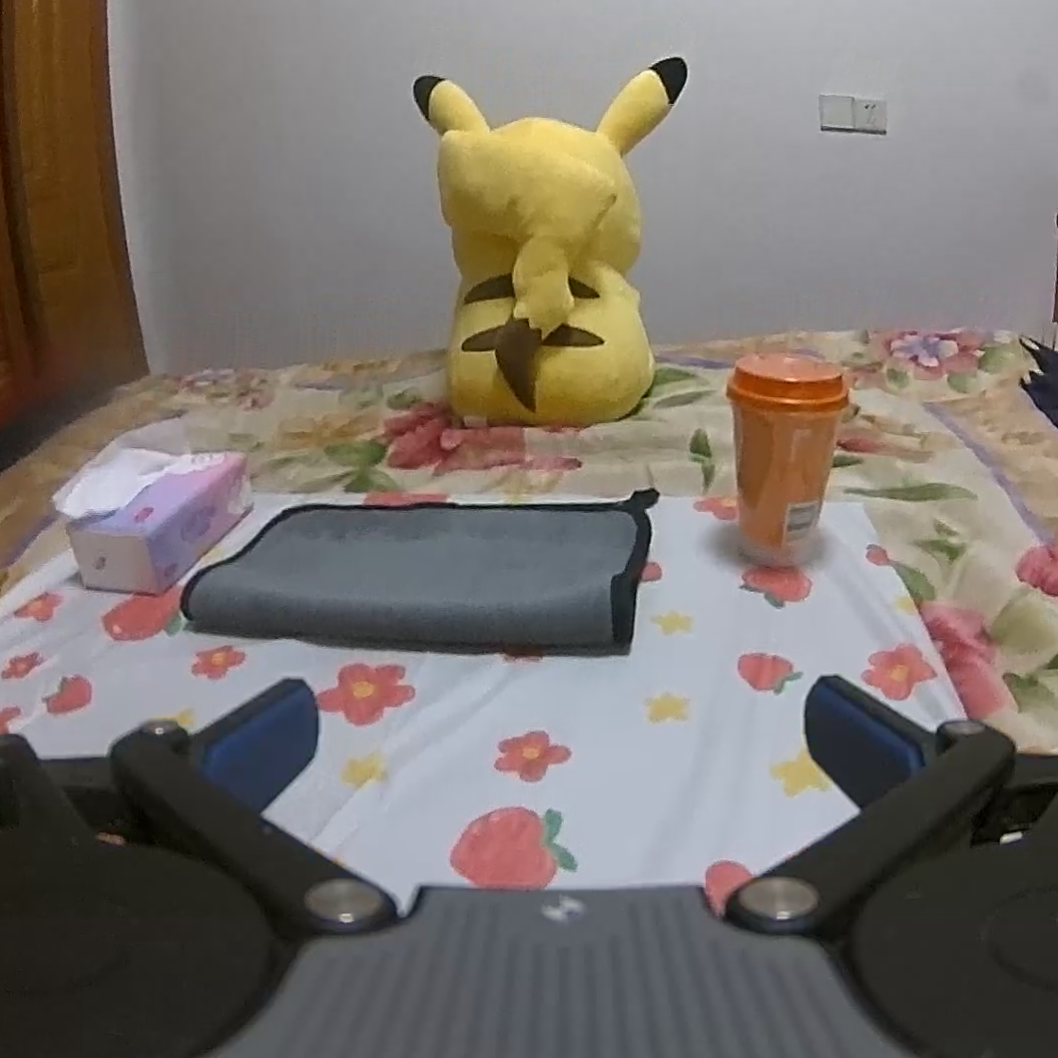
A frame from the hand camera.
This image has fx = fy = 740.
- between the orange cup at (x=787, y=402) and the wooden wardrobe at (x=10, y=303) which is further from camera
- Looks like the wooden wardrobe.
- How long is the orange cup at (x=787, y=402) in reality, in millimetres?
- It's about 144 millimetres long.
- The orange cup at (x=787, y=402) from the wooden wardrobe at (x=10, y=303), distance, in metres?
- About 1.070 metres apart.
